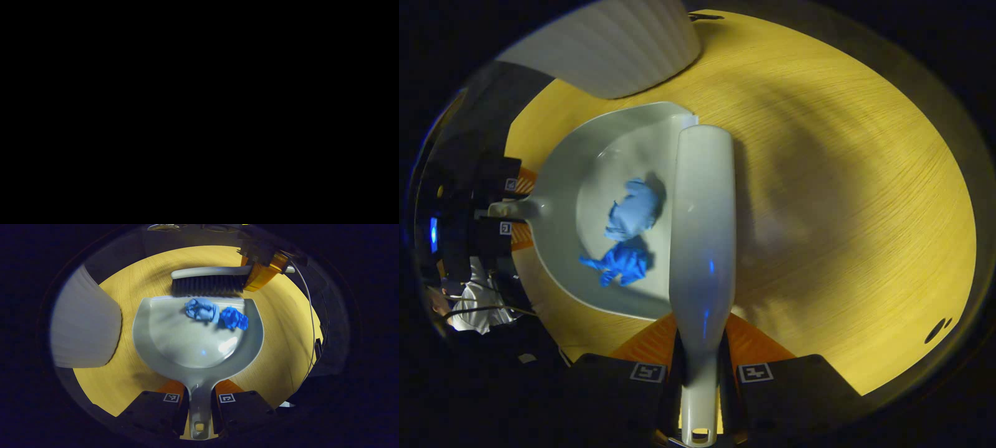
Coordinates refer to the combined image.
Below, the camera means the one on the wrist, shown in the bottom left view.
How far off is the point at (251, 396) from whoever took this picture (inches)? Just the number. 2.5
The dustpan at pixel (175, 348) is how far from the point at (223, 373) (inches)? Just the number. 3.1
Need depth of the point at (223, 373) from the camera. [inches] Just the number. 4.5
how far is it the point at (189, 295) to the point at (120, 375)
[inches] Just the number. 8.4
